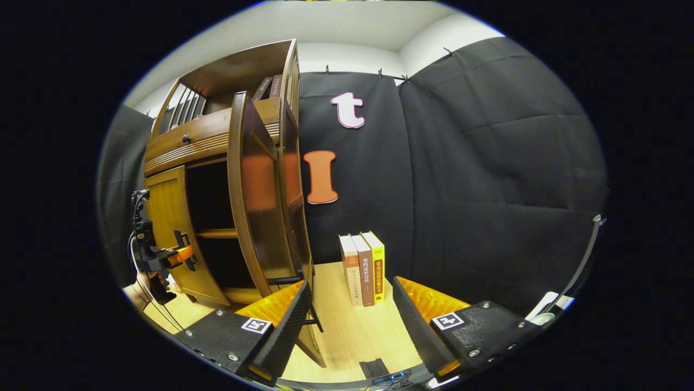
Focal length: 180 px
### Length of the straight line joining the point at (465, 134) and the bench at pixel (347, 330)?
1.068 m

### i need the depth for the point at (292, 222)
0.430 m

### The point at (397, 156) from the point at (302, 133), distance?
0.583 m

